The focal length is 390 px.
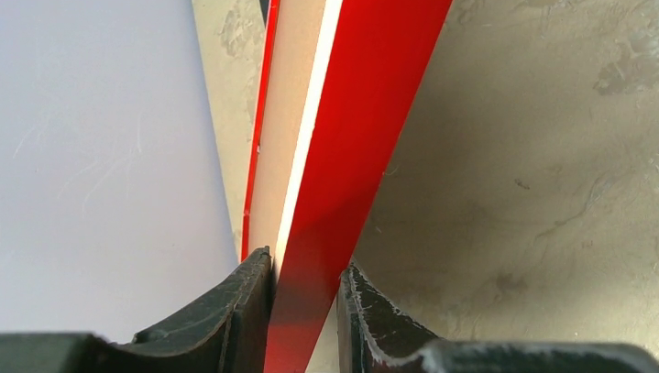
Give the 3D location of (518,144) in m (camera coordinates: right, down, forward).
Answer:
(0.143, -0.032, 0.299)

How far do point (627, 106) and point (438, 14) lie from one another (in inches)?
9.65

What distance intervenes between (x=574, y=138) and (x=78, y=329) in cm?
53.7

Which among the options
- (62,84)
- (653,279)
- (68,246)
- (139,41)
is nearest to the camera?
(653,279)

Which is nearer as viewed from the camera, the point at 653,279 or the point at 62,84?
the point at 653,279

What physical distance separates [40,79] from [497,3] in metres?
0.554

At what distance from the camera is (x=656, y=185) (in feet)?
0.788

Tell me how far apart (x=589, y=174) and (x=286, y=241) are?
0.247 m

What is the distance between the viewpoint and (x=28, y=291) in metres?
0.434

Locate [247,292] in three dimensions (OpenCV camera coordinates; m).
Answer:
(-0.021, 0.027, 0.099)

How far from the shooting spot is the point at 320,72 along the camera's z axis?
0.256 ft

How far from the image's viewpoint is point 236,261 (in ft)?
2.016

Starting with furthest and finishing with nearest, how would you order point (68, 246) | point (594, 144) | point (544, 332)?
1. point (68, 246)
2. point (544, 332)
3. point (594, 144)

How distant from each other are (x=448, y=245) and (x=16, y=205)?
0.485 metres

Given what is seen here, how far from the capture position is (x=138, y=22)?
0.641 metres

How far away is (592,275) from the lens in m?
0.264

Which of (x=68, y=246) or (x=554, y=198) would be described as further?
(x=68, y=246)

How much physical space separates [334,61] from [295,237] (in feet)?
0.162

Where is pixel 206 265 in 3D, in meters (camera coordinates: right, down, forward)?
(-0.183, 0.117, 0.581)

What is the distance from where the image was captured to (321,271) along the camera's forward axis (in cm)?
11.9

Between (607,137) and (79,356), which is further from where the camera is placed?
(607,137)

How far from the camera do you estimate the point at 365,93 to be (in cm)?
8.1

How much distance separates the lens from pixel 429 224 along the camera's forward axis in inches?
14.05
